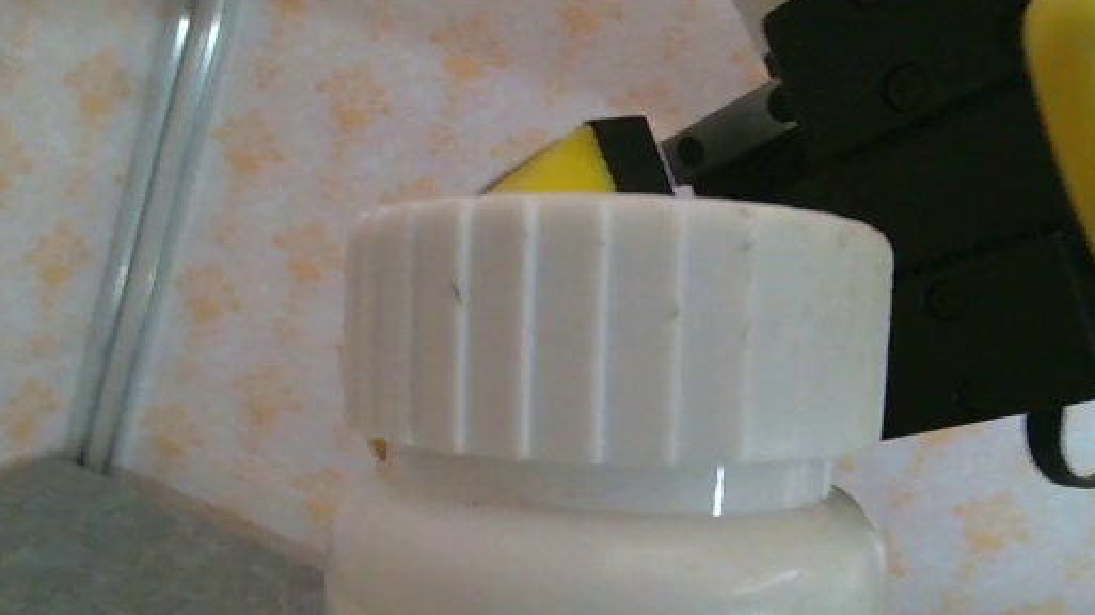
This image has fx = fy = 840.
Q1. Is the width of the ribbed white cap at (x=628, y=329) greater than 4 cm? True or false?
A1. false

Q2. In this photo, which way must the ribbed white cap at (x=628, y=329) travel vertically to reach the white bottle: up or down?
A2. down

